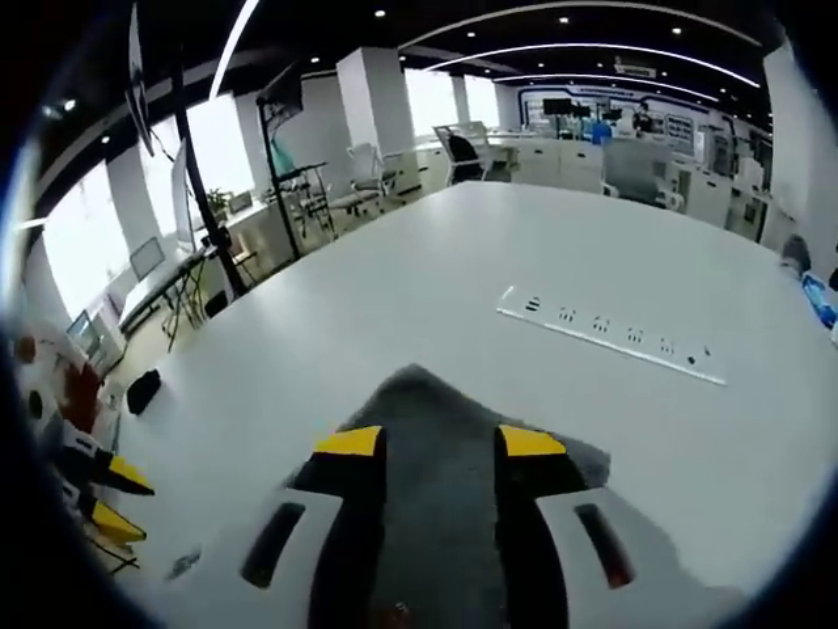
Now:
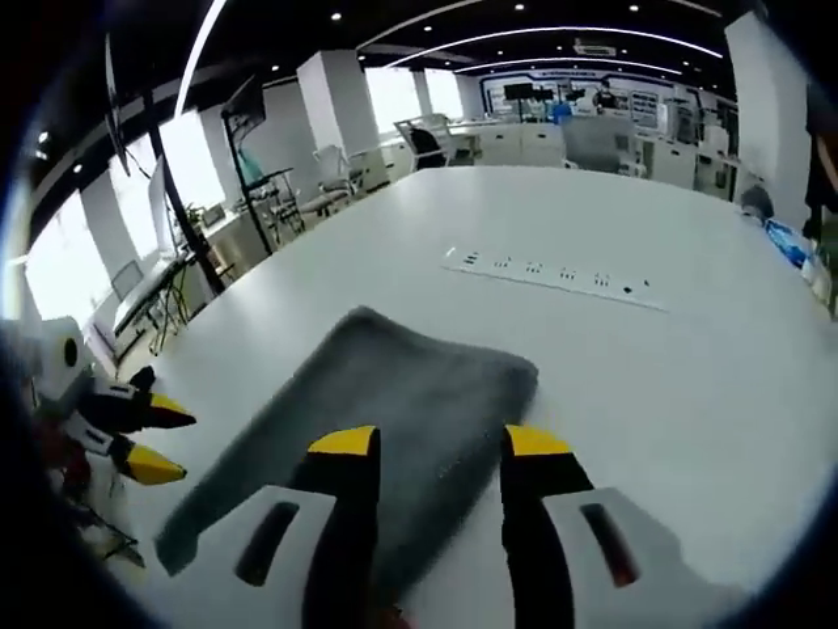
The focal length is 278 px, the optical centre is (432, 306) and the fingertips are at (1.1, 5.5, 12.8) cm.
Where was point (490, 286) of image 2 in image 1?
[548, 339]
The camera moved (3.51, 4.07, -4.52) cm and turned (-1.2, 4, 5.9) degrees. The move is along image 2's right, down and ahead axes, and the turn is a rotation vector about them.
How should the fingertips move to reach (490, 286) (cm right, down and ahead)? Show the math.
Same point in image 1: (548, 339)
Lens distortion: too large to triangulate
Estimated depth ≈ 30.1 cm
Right of the camera = (x − centre x) × depth ÷ focal length = (490 − 432) × 30.1 ÷ 278 = 6.3 cm
Down from the camera = (y − centre y) × depth ÷ focal length = (286 − 306) × 30.1 ÷ 278 = -2.2 cm
Offset = (right, down, depth) − fingertips = (6.3, -2.2, 30.1) − (1.1, 5.5, 12.8) = (5.2, -7.7, 17.3) cm
If I closed now, would that point be between the fingertips? no
